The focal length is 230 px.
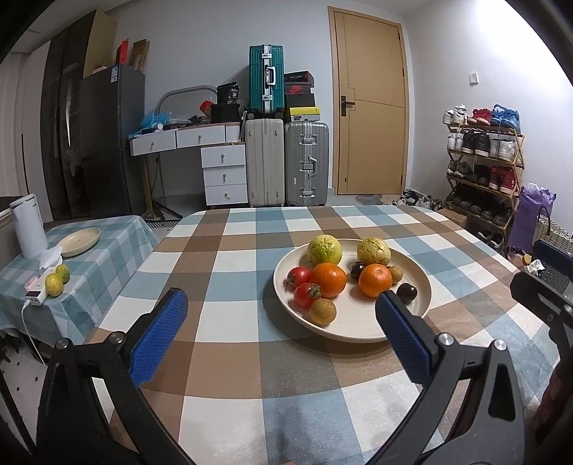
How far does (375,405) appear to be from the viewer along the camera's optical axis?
5.11 inches

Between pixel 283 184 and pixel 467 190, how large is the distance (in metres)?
1.532

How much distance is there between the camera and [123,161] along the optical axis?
1422mm

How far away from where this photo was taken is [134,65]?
136.7 centimetres

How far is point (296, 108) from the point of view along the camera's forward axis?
1608mm

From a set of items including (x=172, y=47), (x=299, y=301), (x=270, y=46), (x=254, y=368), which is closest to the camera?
(x=254, y=368)

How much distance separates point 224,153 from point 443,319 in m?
1.670

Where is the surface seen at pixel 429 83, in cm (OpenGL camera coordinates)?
(153.4, 156.0, -162.9)

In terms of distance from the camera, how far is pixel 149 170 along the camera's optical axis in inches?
72.06

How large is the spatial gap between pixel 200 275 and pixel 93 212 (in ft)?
7.012

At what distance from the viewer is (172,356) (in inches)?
6.78

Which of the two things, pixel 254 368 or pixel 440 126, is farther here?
pixel 440 126

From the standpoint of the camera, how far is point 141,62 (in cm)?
139.4

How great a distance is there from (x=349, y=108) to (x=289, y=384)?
2.378m

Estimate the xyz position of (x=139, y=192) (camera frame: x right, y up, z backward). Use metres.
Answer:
(-1.336, 0.351, -1.703)

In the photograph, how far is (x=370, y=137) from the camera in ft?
7.000

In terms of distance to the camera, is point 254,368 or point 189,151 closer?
point 254,368

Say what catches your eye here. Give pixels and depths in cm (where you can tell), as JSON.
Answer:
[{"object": "dark purple fruit", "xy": [406, 292], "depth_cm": 22.8}, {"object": "white kettle", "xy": [29, 229]}, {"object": "wooden door", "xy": [370, 119], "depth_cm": 204.8}, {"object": "smaller checked side table", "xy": [103, 251], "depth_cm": 50.8}, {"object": "tablecloth-covered table", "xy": [228, 273], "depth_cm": 31.0}, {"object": "shallow cream round plate", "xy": [420, 277], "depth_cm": 25.3}]
